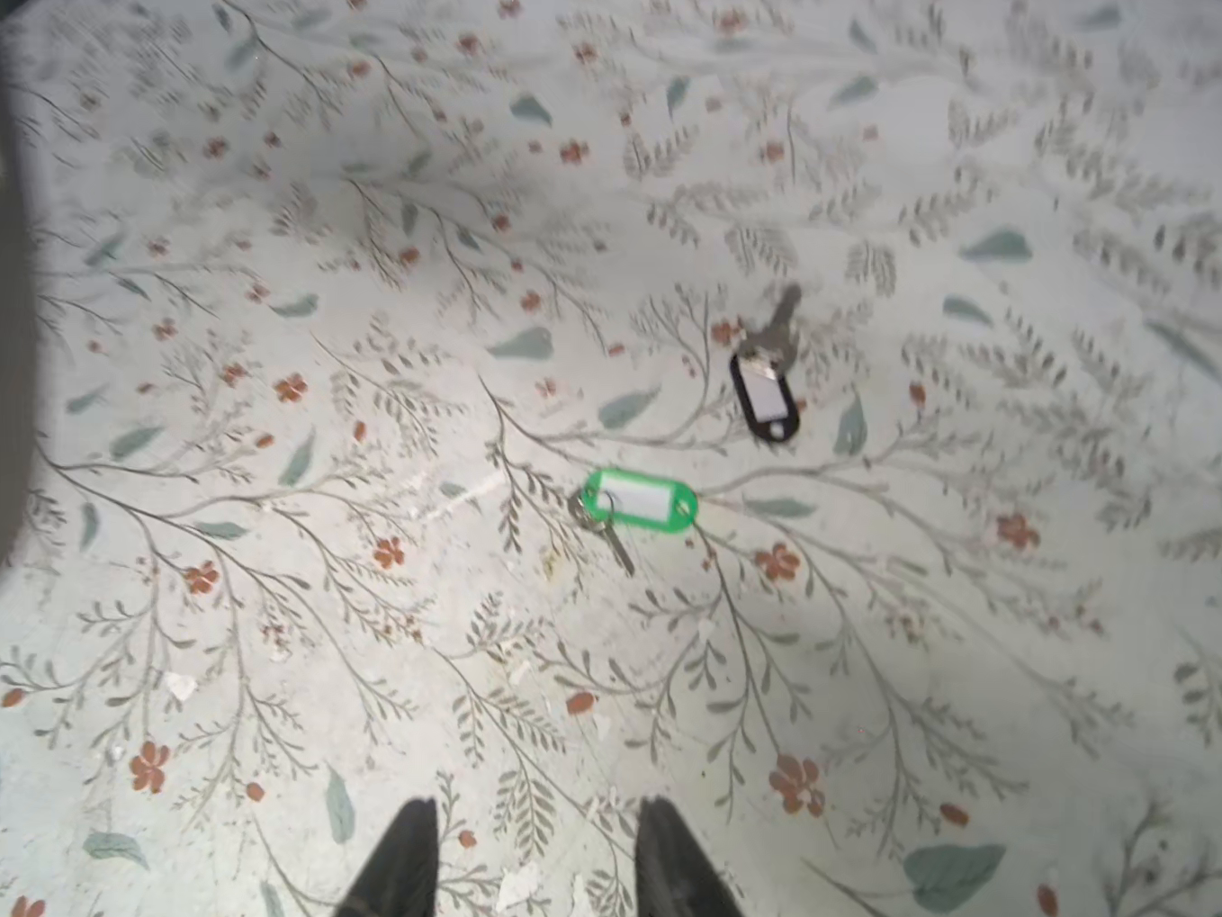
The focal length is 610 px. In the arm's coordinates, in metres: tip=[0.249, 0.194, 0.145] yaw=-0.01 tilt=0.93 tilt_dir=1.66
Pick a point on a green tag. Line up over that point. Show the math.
Green tag: pixel (638, 499)
Going straight down, the gripper lands at: (583, 816)
Offset right in the picture ≈ 0.029 m
Offset up in the picture ≈ 0.112 m
Picture right, in the arm's axes = (cos(yaw), sin(yaw)) = (cos(-0.01), sin(-0.01)) = (1.000, -0.010)
Picture up, in the arm's axes = (-sin(yaw), cos(yaw)) = (0.010, 1.000)
Move = offset right × picture right + offset up × picture up = 0.029 × (1.000, -0.010) + 0.112 × (0.010, 1.000) = (0.030, 0.112) m
Target = tip + move = (0.249, 0.194) + (0.030, 0.112) = (0.279, 0.306) m
Length of the move = √(0.030² + 0.112²) = 0.116 m
Lined up already (within 0.02 m)? 0.116 ≥ 0.02, so no
